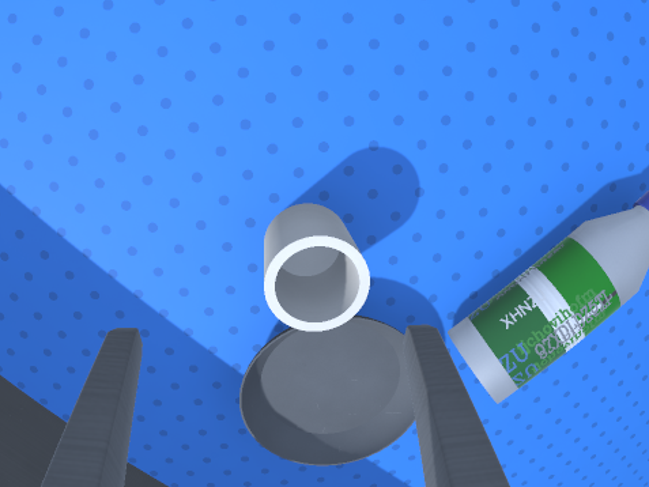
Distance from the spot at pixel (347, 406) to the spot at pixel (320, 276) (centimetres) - 9.5 centimeters
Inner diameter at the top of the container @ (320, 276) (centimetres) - 3.9 centimeters
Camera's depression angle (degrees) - 67°
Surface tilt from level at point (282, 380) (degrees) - 0°
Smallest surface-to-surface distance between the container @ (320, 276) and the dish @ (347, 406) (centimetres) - 1.1 centimeters
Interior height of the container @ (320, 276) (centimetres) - 4.8 centimeters
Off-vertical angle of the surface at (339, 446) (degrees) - 38°
